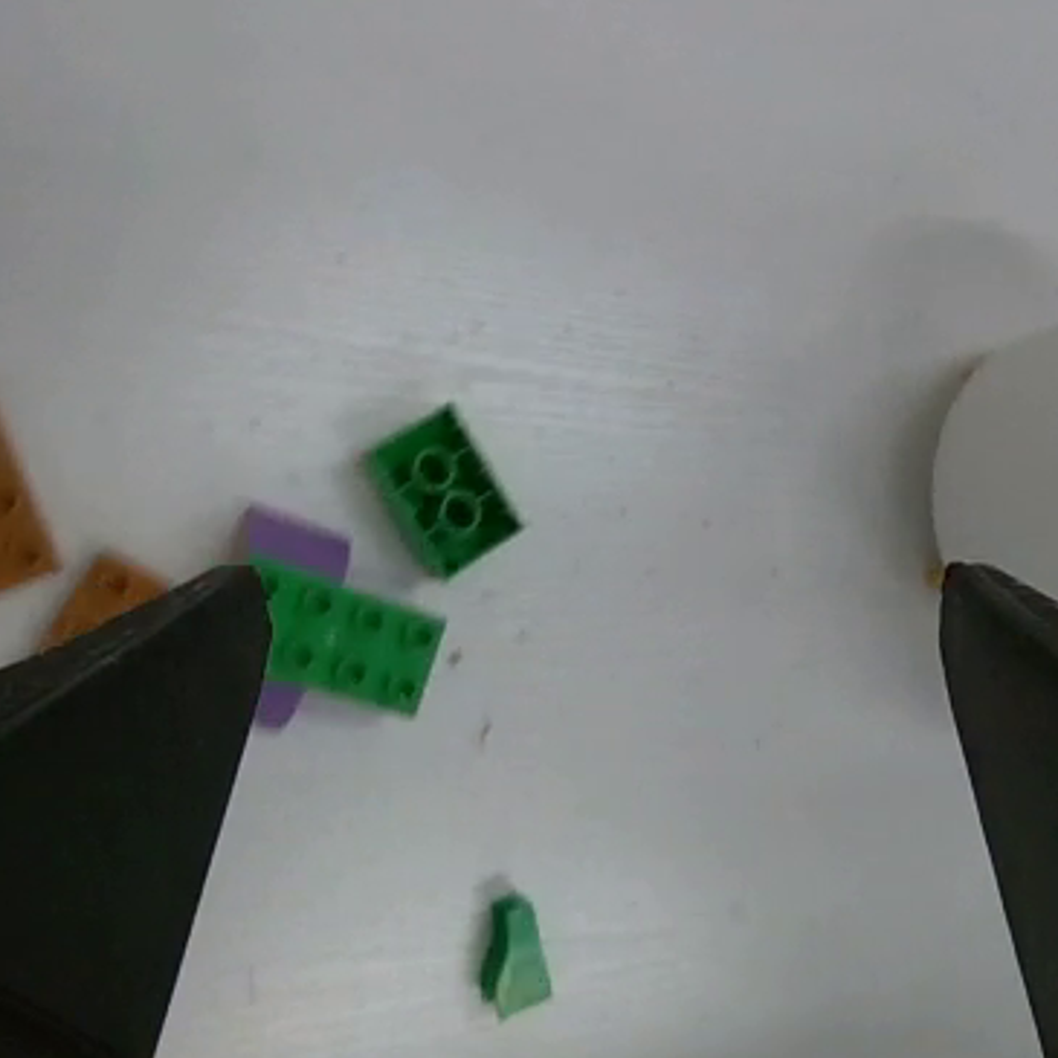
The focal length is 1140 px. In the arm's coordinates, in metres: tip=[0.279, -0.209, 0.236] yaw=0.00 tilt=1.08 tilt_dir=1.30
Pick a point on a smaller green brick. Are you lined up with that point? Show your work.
Smaller green brick: at (352, 644)
Going straight down, the gripper lands at: (313, 605)
Offset right in the image ~ 0.012 m
Offset up in the image ~ -0.011 m
Image right, in the arm's axes = (cos(yaw), sin(yaw)) = (cos(0.00), sin(0.00)) = (1.000, 0.000)
Image up, in the arm's axes = (-sin(yaw), cos(yaw)) = (0.000, 1.000)
Move = offset right * image right + offset up * image up = 0.012 * (1.000, 0.000) + (-0.011) * (0.000, 1.000) = (0.012, -0.011) m
Goal = tip + move = (0.279, -0.209) + (0.012, -0.011) = (0.291, -0.220) m
Distance to move = sqrt(0.012**2 + (-0.011)**2) = 0.016 m
Lined up (within 0.02 m)? 0.016 < 0.02, so yes
